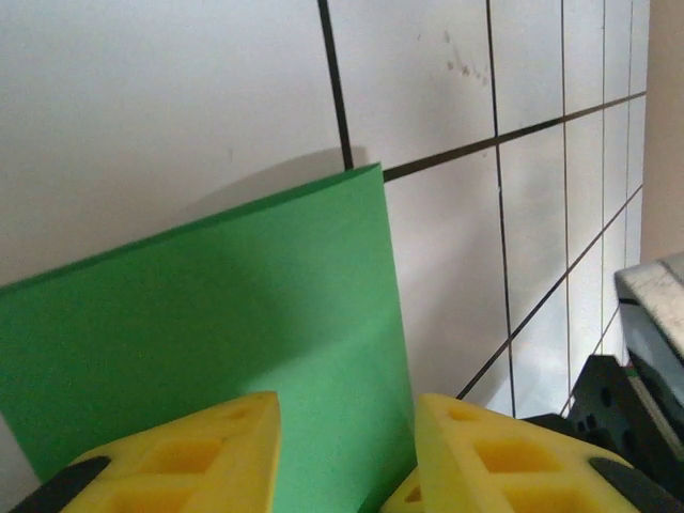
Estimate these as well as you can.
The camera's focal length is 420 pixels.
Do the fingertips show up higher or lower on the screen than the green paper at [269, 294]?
lower
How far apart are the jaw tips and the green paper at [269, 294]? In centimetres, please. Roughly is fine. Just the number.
3
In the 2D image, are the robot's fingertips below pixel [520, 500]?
no
